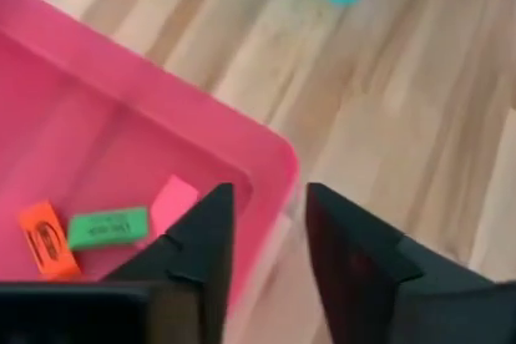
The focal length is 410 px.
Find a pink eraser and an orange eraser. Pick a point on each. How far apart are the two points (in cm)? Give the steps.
Pink eraser: pixel (177, 197), depth: about 26.7 cm
Orange eraser: pixel (41, 227), depth: about 24.8 cm
Offset across the image: about 8.3 cm
Depth offset = 26.7 - 24.8 = 1.9 cm
Straight-line distance = sqrt(offset across the image^2 + depth offset^2) = sqrt(8.3^2 + 1.9^2) = 8.5 cm
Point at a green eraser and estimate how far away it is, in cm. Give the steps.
Position in the image: (119, 227)
Opposite edges: (68, 233), (148, 223)
Size in pixels = sqrt((148 - 68)^2 + (233 - 223)^2) = 81 px
Actual size: about 4.8 cm
Depth = focal length * actual size / size in pixels = 410 * 4.8 / 81 = 24.3 cm
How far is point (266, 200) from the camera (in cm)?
25.9
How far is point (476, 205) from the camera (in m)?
0.311
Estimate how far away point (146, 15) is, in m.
0.315
